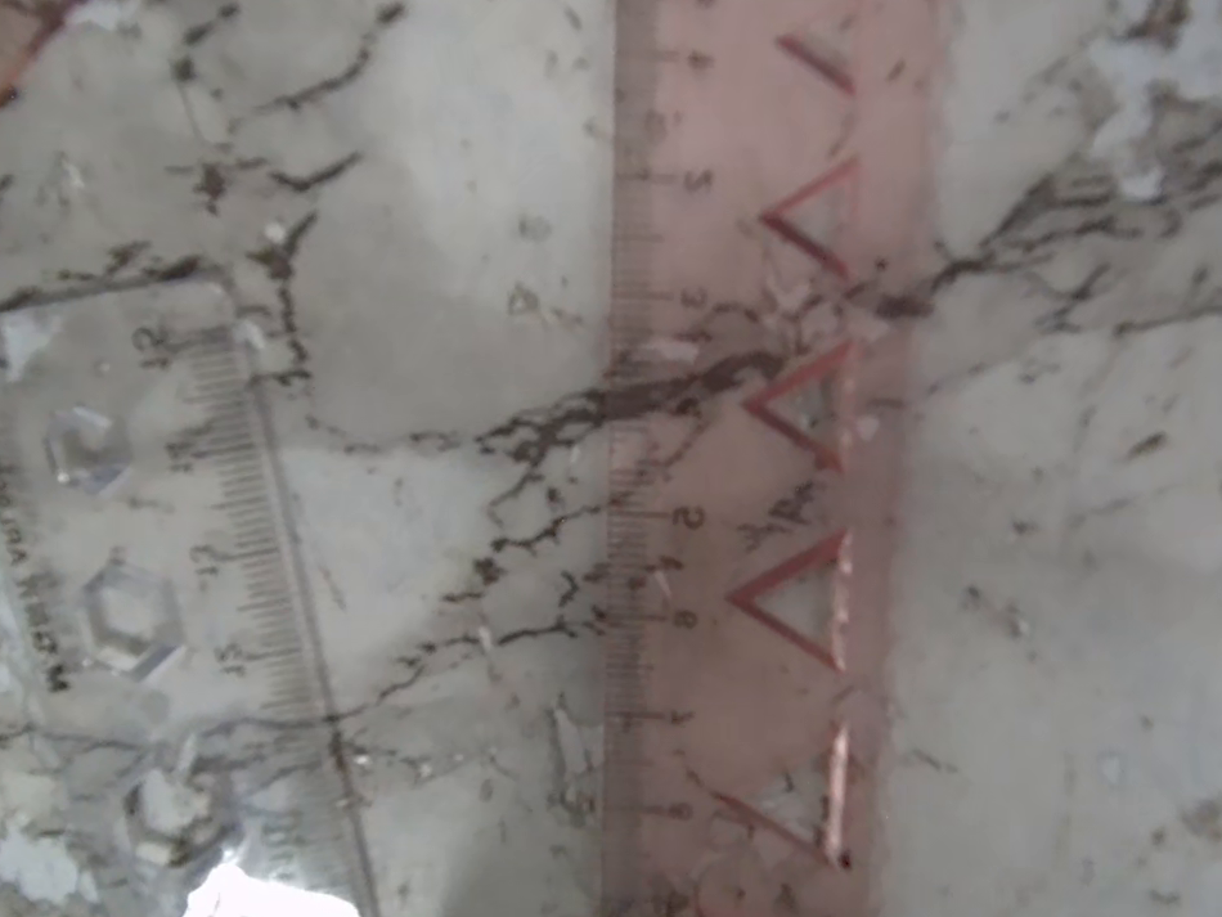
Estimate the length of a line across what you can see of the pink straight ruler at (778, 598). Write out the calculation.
Real size: about 2.9 cm
Edges: (608, 594), (889, 601)
Apparent size = sqrt((889 - 608)^2 + (601 - 594)^2) = 281 px
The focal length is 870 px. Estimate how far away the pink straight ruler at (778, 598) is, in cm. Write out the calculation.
Distance = focal length * real size / apparent size = 870 * 2.9 / 281 = 9.0 cm
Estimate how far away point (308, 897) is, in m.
0.097
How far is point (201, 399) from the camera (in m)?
0.087
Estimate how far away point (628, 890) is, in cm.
9.7
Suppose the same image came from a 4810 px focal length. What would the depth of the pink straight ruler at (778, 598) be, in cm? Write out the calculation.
Distance = focal length * real size / apparent size = 4810 * 2.9 / 281 = 49.6 cm
